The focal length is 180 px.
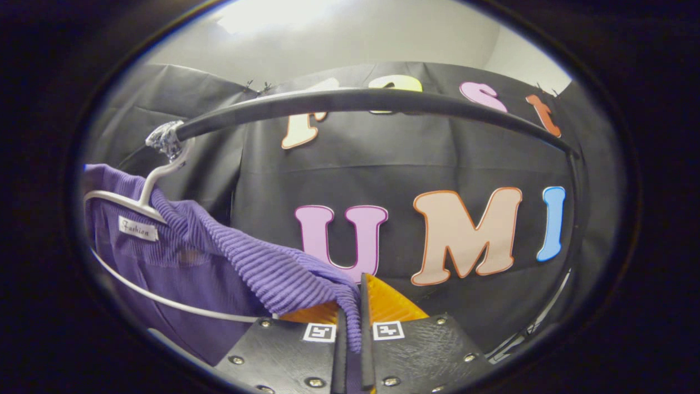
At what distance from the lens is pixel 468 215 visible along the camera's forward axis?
1.267 ft

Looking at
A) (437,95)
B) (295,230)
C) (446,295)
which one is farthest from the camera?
(295,230)

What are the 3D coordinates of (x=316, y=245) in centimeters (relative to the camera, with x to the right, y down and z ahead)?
(-10.7, 17.2, 53.0)

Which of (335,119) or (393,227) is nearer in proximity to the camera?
(393,227)

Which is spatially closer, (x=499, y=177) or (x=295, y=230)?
(x=499, y=177)

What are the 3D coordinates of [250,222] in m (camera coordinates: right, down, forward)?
(-0.386, 0.110, 0.605)

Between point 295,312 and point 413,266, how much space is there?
426mm

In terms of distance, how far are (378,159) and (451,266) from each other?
1.329 ft

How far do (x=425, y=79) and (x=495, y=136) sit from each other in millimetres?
377

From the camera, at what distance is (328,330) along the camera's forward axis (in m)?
0.06

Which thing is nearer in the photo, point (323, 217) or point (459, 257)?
point (459, 257)

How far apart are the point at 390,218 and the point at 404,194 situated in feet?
0.28

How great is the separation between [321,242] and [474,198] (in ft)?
1.56

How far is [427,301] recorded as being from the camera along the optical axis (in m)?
0.39

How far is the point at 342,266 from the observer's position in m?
0.49

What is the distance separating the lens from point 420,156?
18.37 inches

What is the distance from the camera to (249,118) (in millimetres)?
94

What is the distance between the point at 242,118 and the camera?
0.306ft

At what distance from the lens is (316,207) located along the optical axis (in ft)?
1.78

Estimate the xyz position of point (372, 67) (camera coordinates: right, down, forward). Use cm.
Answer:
(10.3, -68.9, 61.2)

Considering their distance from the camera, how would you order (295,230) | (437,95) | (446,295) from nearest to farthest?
1. (437,95)
2. (446,295)
3. (295,230)

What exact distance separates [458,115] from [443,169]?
396 millimetres

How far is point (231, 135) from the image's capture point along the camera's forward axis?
640 millimetres
